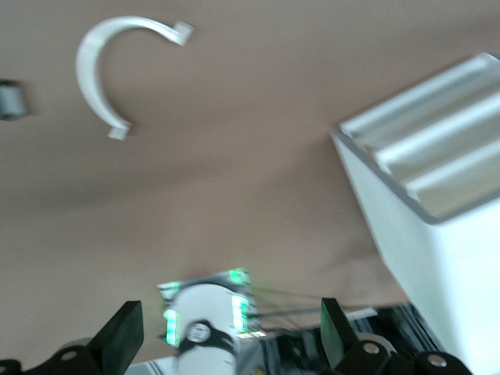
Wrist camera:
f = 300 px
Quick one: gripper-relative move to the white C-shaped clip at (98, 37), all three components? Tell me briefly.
About 201mm to the left, 250mm up and 268mm forward.
